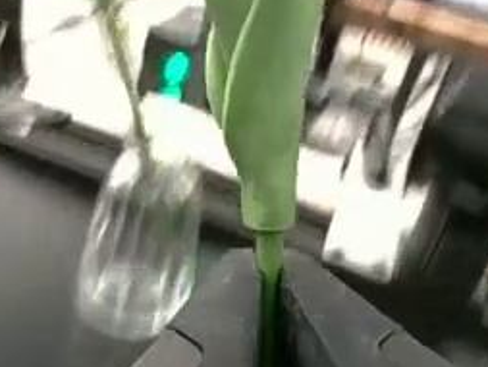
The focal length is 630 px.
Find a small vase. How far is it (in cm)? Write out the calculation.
Position in the image: (139, 252)
Endpoints: (125, 339), (158, 143)
Apparent size = sqrt((158 - 125)^2 + (339 - 143)^2) = 199 px
Real size: about 11.3 cm
Distance from the camera = focal length * real size / apparent size = 630 * 11.3 / 199 = 35.8 cm
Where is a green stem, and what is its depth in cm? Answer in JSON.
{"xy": [269, 242], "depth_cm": 9.9}
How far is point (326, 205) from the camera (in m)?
0.492
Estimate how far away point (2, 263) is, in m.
0.381
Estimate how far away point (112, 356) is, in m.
0.338
